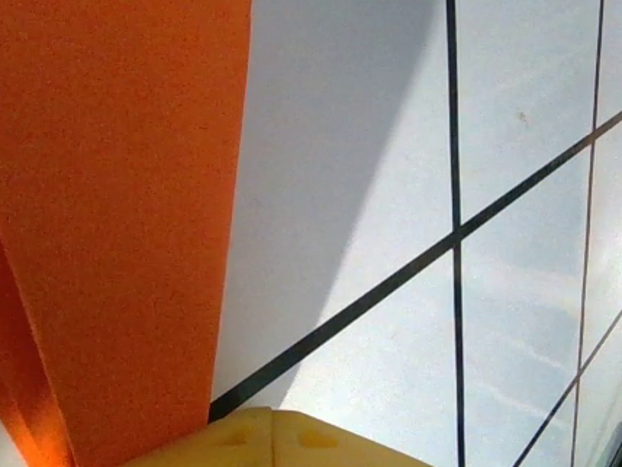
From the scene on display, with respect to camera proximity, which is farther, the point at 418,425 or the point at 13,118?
the point at 418,425

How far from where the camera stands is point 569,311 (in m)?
0.221

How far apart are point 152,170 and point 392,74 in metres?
0.057

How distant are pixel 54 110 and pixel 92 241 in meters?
0.016

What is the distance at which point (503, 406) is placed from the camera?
0.186 meters

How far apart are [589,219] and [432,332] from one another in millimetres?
116

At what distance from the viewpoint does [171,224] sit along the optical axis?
0.075 metres

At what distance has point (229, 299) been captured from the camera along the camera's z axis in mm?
86

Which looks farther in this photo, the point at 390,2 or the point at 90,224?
the point at 390,2

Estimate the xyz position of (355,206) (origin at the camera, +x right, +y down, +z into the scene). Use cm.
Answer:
(0.8, -0.5, 10.7)

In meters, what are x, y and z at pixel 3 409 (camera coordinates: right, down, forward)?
(-0.035, 0.020, 0.062)

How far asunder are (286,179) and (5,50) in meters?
0.046

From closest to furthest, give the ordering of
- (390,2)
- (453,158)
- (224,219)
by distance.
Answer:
(224,219)
(390,2)
(453,158)

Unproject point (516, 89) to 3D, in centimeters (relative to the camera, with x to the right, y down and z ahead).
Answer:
(5.3, -3.7, 15.4)

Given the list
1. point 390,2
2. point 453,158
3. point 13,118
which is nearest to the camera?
point 13,118

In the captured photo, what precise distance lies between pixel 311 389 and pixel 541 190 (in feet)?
0.359

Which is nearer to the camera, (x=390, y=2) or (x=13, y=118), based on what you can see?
(x=13, y=118)

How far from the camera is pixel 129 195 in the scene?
2.72 inches

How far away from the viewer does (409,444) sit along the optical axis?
0.140 metres

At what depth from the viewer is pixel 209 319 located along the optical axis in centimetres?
8.2

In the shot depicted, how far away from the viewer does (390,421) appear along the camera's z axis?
0.430 feet

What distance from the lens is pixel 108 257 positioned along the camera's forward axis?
0.224ft

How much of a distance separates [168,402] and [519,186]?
12.2 centimetres
